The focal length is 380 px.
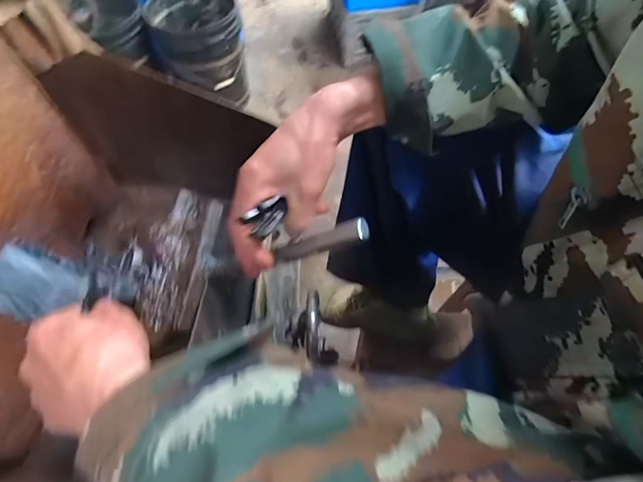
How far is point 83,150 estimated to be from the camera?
1.739ft

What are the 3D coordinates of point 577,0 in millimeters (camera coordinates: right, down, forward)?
(201, -189, 295)

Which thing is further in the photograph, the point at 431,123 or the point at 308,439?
the point at 431,123

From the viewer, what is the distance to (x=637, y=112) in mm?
216

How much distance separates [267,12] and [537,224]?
2557 mm

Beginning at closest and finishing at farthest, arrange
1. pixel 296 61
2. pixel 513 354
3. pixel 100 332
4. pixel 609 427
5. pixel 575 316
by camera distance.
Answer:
pixel 609 427, pixel 100 332, pixel 575 316, pixel 513 354, pixel 296 61

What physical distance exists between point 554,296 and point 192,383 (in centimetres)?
26.8

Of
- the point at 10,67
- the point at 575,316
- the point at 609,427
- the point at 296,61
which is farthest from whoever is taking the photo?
the point at 296,61

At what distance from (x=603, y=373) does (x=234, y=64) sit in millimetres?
1692

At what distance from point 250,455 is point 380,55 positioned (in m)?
0.29

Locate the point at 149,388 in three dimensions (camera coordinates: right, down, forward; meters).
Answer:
(-0.095, 0.081, 0.206)

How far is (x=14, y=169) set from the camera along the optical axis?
440 mm

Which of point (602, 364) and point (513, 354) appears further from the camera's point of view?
point (513, 354)

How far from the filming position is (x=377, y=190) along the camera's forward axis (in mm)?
537

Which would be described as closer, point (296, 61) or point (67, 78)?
point (67, 78)

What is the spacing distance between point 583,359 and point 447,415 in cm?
12.7

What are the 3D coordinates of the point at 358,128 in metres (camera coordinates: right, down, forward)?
(0.034, -0.102, 0.343)

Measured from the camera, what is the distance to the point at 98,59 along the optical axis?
425mm

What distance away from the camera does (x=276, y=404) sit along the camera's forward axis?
201 mm

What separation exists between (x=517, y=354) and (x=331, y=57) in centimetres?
205.6

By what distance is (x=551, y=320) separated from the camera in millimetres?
287

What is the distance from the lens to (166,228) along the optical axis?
405mm

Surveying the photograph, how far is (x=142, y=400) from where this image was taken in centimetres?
20.1
